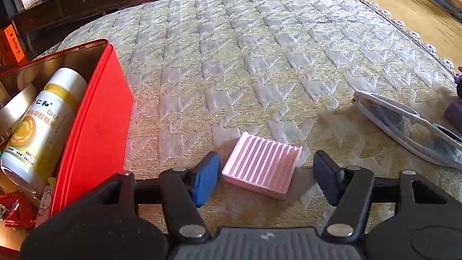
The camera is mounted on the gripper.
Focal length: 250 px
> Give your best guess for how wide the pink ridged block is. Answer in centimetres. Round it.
4
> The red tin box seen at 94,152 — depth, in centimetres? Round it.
12
